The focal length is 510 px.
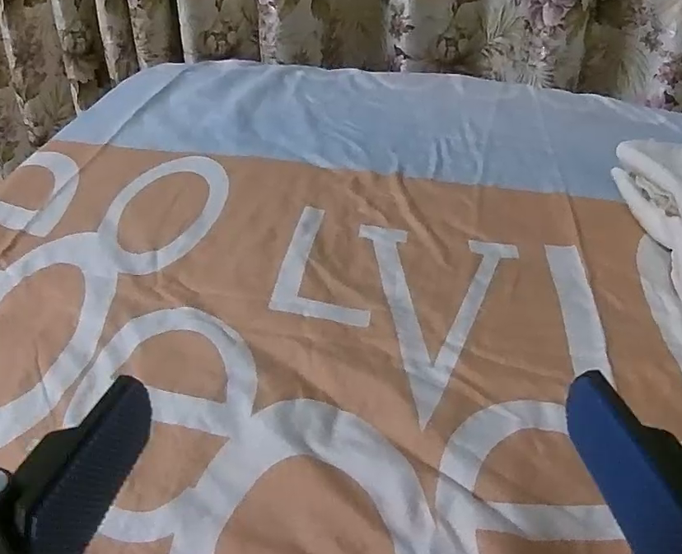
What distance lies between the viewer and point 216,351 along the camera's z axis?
0.29m

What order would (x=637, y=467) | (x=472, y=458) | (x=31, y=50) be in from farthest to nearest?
(x=31, y=50) > (x=472, y=458) > (x=637, y=467)

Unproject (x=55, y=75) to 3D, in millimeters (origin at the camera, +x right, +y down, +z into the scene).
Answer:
(-615, -413, 891)

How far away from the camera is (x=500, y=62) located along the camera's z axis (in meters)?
0.78

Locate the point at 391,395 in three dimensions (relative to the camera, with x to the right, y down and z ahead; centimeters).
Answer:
(2.7, 6.4, 26.5)

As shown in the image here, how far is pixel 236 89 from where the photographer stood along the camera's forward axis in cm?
55.3

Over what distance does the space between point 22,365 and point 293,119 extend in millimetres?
354

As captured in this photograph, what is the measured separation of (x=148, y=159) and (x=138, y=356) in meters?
0.24

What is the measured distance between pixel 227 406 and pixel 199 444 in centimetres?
2.7

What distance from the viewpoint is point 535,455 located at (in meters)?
0.23

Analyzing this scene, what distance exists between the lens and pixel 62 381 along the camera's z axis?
26.5 cm

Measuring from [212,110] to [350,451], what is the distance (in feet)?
1.35

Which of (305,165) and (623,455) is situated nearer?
(623,455)

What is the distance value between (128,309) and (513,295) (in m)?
0.25

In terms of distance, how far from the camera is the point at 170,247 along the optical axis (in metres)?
0.36

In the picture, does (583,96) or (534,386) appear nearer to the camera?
(534,386)

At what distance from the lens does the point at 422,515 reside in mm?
214

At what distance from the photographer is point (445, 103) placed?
1.757 ft

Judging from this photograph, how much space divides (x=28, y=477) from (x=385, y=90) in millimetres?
556

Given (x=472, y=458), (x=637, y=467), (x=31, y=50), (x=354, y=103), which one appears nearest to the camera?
(x=637, y=467)

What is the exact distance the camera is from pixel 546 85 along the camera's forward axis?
2.283ft

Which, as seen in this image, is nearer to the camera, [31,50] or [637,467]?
[637,467]

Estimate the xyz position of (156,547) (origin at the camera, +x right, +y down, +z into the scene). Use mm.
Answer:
(-84, 126, 198)
